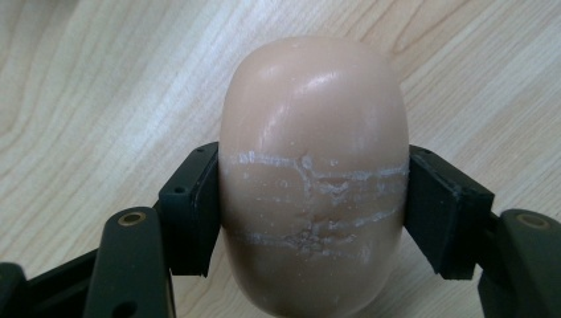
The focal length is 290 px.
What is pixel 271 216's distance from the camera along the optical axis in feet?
0.237

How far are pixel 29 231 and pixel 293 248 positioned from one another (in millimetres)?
125

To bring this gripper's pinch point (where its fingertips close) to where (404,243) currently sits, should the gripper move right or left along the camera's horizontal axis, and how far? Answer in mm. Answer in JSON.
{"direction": "right", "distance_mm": 44}

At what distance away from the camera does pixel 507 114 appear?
0.113 m

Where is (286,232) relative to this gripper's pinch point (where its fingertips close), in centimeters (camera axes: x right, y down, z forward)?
(-0.8, 1.1, -4.1)

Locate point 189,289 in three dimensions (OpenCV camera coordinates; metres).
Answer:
(-0.041, 0.059, 0.129)

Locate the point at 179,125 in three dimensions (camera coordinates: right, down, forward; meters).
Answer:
(-0.041, -0.014, 0.115)

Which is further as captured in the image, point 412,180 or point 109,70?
point 109,70

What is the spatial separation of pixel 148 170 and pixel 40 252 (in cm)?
6.5

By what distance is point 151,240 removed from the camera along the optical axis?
0.197 ft

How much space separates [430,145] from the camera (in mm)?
116

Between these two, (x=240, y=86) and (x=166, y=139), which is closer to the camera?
(x=240, y=86)

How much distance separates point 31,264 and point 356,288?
14.3 centimetres

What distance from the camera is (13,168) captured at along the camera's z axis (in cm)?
12.0

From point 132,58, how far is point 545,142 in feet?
0.550

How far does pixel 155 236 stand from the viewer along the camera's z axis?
6.1cm

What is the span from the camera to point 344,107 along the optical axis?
6.9cm

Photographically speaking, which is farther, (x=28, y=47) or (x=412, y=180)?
(x=28, y=47)

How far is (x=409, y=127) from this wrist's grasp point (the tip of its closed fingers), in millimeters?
47

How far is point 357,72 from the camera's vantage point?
7.1cm

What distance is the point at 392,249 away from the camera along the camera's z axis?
0.081m

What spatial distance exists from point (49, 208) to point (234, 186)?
10.2 cm

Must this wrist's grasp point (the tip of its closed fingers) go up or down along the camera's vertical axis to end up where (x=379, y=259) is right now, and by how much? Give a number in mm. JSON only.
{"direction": "down", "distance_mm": 20}

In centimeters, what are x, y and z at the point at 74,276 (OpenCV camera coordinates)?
(-4.5, 2.6, 6.2)

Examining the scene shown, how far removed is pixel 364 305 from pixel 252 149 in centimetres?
5.7
